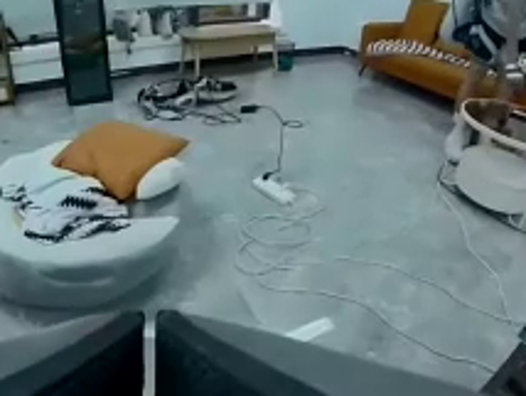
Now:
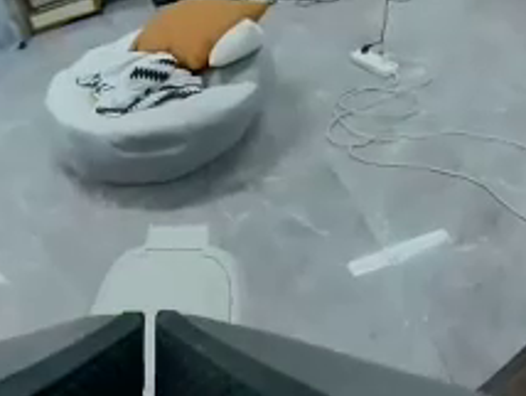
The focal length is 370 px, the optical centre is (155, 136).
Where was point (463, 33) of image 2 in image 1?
[349, 162]
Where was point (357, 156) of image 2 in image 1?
[262, 282]
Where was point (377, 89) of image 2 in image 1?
[276, 217]
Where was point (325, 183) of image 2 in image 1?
[236, 309]
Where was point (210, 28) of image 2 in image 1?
[136, 159]
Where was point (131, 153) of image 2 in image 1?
[60, 283]
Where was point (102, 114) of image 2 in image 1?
[31, 239]
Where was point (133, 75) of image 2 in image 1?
[65, 202]
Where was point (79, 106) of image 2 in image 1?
[5, 224]
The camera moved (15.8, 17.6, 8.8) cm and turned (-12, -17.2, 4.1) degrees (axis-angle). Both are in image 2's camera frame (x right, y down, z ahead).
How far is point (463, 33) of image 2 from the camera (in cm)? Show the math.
Match in image 1: (349, 162)
Lens distortion: too large to triangulate
Depth by eye ≈ 149.9 cm
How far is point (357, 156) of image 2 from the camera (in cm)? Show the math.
Match in image 1: (262, 282)
Lens distortion: too large to triangulate
Depth by eye ≈ 113.3 cm
